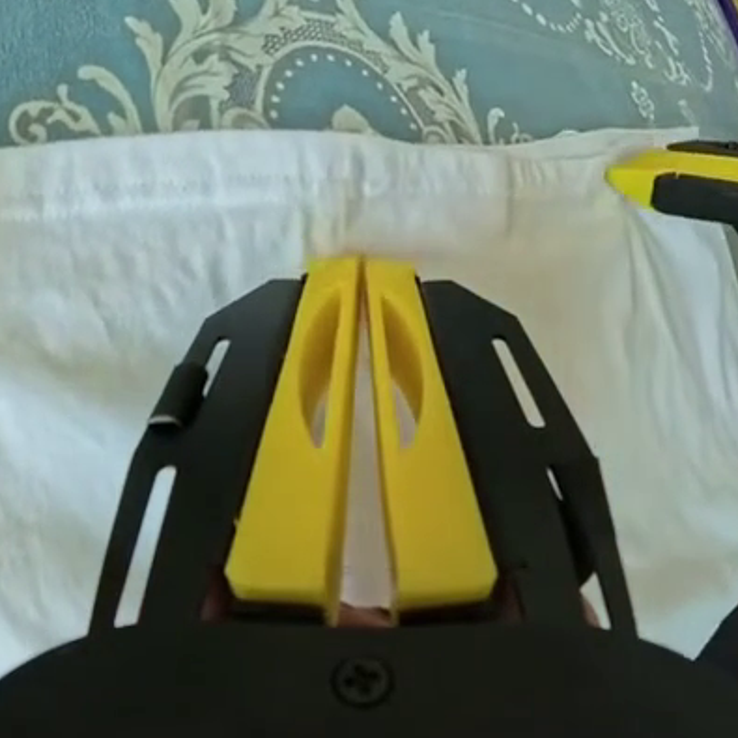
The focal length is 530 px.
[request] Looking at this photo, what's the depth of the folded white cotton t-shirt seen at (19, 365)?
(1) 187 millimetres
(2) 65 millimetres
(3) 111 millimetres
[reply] (1)
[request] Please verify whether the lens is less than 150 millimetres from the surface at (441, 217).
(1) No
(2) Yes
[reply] (1)
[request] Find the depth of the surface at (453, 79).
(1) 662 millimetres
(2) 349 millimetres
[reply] (2)
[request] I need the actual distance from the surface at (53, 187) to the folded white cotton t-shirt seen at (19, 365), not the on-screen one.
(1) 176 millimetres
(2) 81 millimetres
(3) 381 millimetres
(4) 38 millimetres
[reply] (2)
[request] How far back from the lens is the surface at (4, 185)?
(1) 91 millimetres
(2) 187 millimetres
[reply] (2)
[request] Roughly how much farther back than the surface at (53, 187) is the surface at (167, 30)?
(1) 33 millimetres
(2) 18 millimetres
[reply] (1)
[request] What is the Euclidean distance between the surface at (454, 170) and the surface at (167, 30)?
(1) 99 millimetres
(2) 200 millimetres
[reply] (2)
